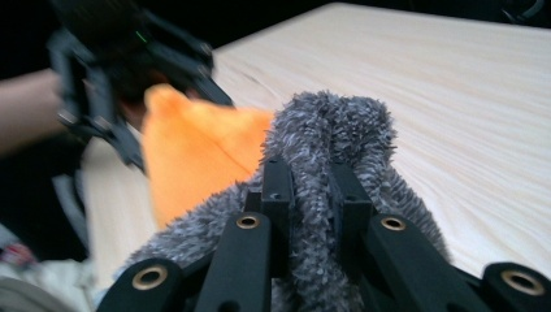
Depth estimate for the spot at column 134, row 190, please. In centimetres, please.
I'd estimate 29.8 centimetres.

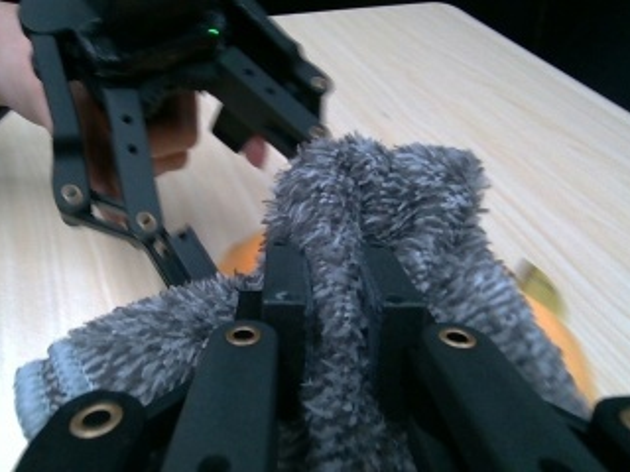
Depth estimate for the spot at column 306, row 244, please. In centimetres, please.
I'd estimate 9.1 centimetres.

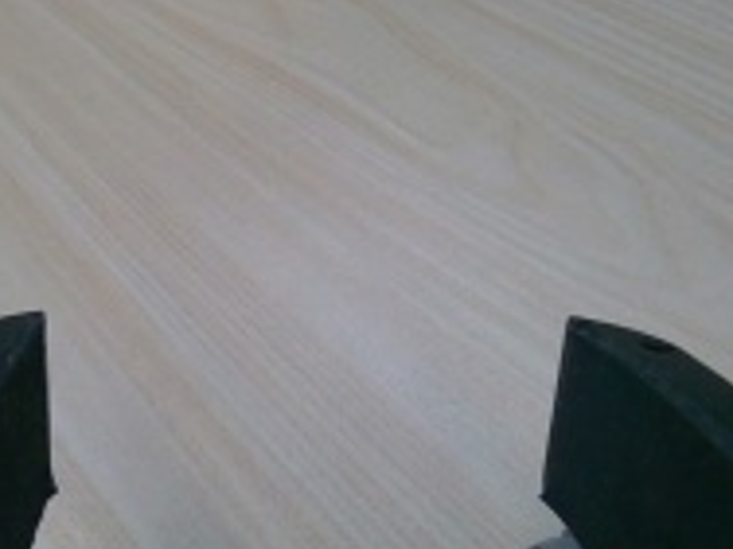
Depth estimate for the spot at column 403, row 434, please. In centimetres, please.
I'd estimate 17.3 centimetres.

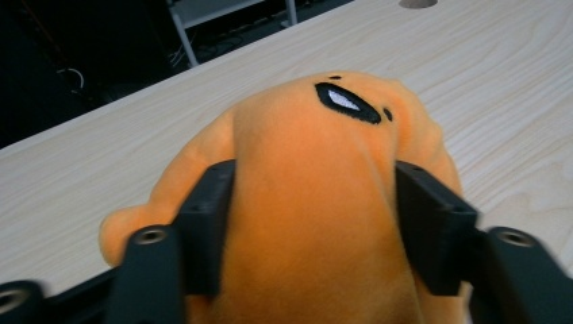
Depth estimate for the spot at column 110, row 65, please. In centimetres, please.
I'd estimate 154.4 centimetres.

